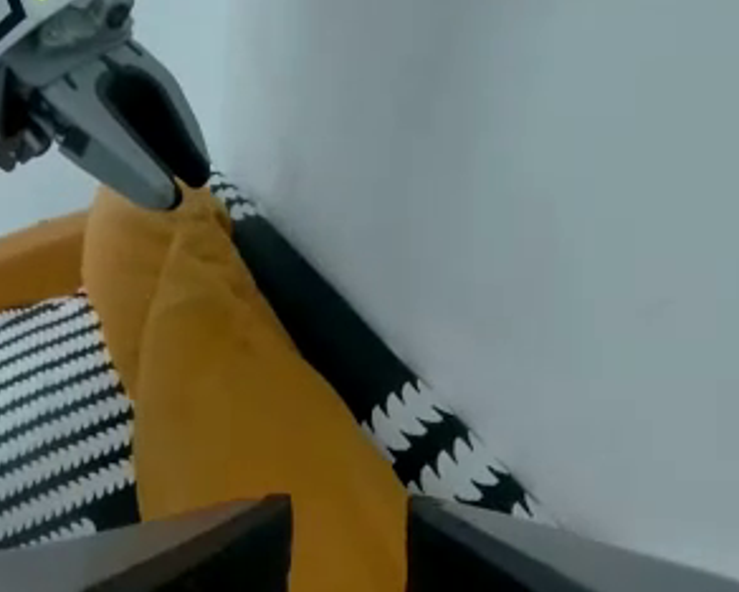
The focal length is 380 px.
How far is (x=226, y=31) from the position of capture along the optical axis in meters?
0.467

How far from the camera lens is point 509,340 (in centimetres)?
26.6

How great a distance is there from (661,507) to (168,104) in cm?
42.1

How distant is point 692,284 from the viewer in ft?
0.504

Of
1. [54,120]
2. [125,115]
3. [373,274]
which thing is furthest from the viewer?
[373,274]

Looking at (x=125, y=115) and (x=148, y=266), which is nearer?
(x=125, y=115)

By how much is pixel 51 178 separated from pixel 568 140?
1599 millimetres

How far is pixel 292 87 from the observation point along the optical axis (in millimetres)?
379

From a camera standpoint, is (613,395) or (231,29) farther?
(231,29)

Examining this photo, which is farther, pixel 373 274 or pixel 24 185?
pixel 24 185

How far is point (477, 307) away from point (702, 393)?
0.157 m

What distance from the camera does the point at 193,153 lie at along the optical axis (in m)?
0.237

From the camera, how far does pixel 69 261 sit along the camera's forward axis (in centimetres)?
72.1

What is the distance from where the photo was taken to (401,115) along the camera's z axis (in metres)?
0.272

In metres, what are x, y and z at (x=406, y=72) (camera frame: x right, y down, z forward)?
(0.027, -0.159, 0.251)

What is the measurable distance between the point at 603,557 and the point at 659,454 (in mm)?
184

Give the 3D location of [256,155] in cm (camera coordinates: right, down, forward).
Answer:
(-16.0, -20.3, 51.7)

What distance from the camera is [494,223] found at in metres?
0.242

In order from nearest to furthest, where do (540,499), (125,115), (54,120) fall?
(54,120), (125,115), (540,499)

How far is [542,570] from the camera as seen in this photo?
0.061m

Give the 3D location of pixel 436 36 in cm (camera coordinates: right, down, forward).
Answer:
(4.4, -16.7, 21.9)

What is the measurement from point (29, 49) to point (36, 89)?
0.024 m

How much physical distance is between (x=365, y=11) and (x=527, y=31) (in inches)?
5.62
